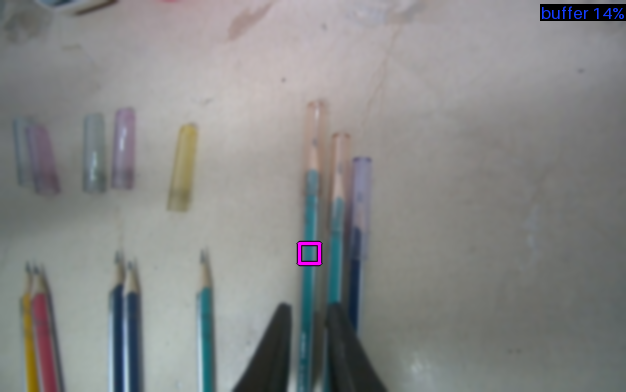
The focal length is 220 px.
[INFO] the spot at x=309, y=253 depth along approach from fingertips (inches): 1
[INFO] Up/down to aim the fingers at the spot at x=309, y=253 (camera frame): up
